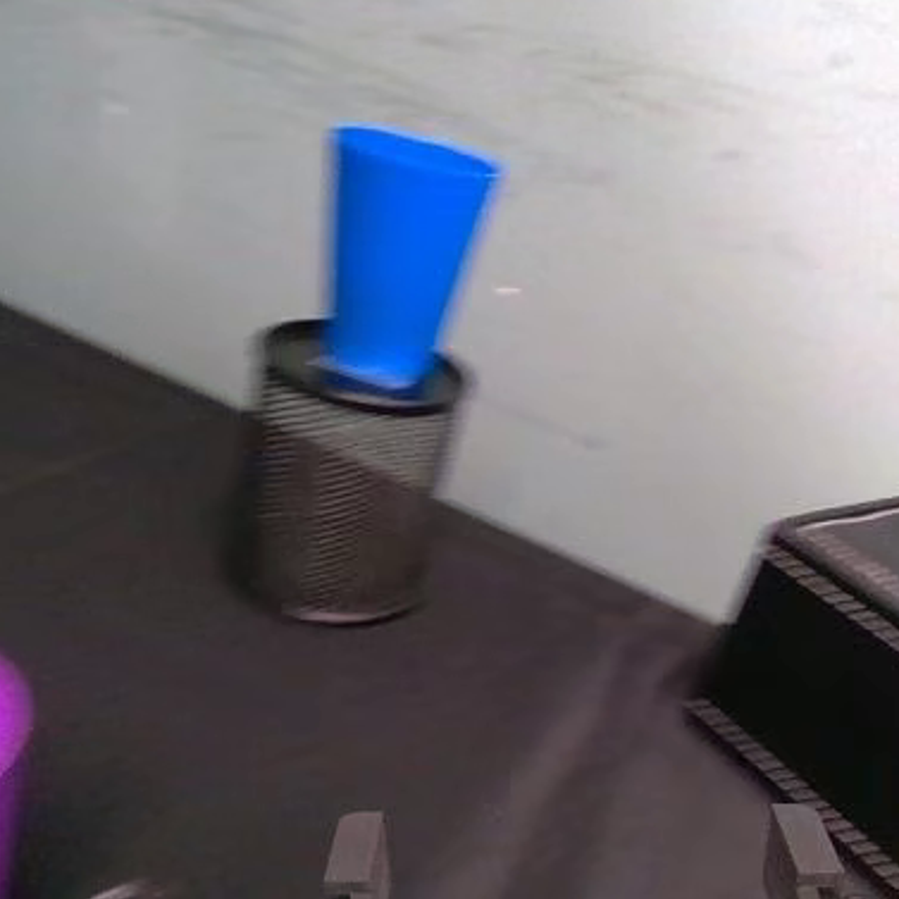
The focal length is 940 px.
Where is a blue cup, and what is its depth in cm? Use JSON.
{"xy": [411, 196], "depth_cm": 32.1}
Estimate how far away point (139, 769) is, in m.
0.29
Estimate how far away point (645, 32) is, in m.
0.61
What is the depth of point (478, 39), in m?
0.66
